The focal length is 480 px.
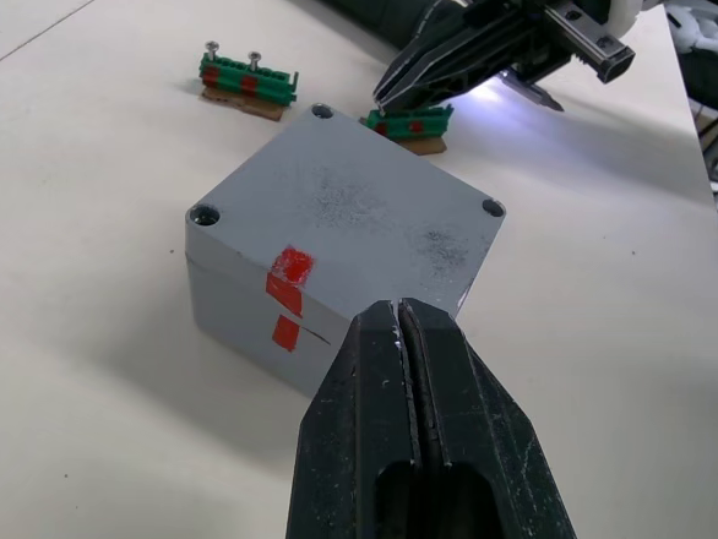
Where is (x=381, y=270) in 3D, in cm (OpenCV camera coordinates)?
(0.6, 0.0, 13.2)

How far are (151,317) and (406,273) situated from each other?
0.305ft

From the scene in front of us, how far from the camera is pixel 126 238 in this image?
0.184 meters

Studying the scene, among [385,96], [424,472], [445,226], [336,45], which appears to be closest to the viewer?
[424,472]

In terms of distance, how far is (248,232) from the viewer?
133 millimetres

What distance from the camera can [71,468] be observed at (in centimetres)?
13.2

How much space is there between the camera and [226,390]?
0.158 metres

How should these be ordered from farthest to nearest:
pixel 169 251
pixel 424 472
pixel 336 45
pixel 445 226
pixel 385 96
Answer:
pixel 336 45, pixel 385 96, pixel 169 251, pixel 445 226, pixel 424 472

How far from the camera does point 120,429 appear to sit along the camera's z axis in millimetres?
142

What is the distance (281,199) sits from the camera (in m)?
0.135

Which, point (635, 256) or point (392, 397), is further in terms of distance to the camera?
point (635, 256)

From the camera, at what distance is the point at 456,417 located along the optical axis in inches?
2.46

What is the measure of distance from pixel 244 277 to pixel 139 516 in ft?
0.238

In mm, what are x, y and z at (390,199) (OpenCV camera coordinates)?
(9, -22, 149)

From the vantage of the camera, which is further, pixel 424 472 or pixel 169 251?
pixel 169 251

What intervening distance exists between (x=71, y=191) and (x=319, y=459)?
0.180 meters

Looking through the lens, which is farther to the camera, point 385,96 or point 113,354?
point 385,96

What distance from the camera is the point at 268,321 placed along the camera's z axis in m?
0.142

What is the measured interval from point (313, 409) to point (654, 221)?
0.949 ft

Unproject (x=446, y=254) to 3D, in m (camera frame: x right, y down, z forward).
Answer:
(0.025, -0.004, 0.140)

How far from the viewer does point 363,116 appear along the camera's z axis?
0.878 feet

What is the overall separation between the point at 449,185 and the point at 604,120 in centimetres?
24.9

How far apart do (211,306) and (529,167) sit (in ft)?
0.679
